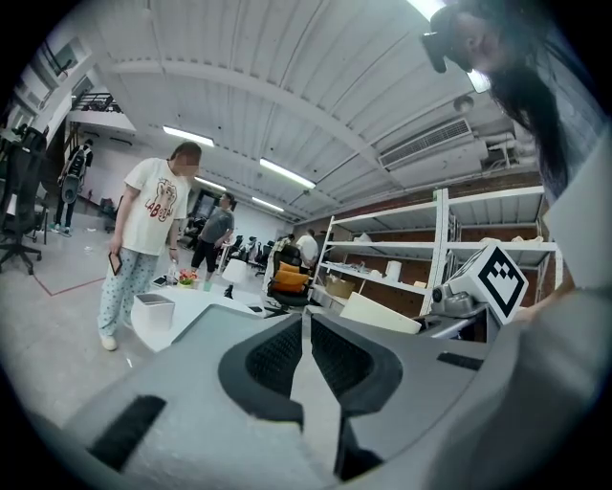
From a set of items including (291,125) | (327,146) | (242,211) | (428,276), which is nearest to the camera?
(428,276)

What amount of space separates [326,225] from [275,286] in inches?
123.83

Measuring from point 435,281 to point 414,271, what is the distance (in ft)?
2.916

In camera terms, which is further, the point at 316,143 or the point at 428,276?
the point at 316,143

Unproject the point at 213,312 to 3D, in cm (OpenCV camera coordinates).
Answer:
(-37.5, 28.1, 49.5)

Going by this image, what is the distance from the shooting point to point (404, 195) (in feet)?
7.502

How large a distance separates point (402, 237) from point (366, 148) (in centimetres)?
148.6

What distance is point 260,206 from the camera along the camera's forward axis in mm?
5493

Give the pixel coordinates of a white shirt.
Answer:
(149,240)

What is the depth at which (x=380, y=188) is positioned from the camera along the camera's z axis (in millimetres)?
2876

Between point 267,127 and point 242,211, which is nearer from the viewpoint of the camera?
point 267,127

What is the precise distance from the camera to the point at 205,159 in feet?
11.579

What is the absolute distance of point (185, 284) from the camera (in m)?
0.912

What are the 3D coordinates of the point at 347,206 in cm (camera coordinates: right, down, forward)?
(113.5, -101.7, 380.9)

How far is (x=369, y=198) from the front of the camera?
10.031 ft

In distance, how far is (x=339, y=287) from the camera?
2.090m

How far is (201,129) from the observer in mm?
2246

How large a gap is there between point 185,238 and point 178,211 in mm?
5177
